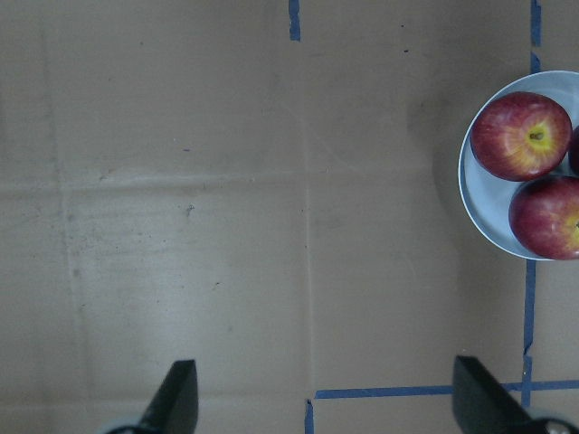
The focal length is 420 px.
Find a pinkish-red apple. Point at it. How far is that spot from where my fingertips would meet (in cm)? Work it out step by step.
Where the fingertips would meet: pixel (322, 369), depth ~ 16.0 cm
Pinkish-red apple: pixel (521, 131), depth ~ 35.1 cm
Ahead = object depth - fingertip depth = 35.1 - 16.0 = 19.1 cm
Right of the fingertips ~ 18.1 cm
Down from the fingertips ~ -13.1 cm
Total distance = sqrt(ahead**2 + right**2 + down**2) = sqrt(19.1**2 + 18.1**2 + (-13.1)**2) = 29.4 cm
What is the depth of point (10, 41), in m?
0.413
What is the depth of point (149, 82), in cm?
41.7
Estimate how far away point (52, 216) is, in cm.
43.5
